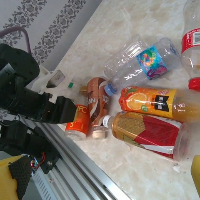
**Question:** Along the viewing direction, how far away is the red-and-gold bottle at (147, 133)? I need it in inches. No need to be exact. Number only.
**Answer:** 11

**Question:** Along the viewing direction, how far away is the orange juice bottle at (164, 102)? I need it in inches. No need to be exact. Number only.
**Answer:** 12

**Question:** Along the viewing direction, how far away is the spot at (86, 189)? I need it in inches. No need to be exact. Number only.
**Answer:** 15

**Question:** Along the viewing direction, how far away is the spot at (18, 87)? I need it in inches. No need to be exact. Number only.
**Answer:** 11

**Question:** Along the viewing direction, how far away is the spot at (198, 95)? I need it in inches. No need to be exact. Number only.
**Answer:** 11

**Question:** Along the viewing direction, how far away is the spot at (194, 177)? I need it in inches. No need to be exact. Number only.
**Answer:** 3

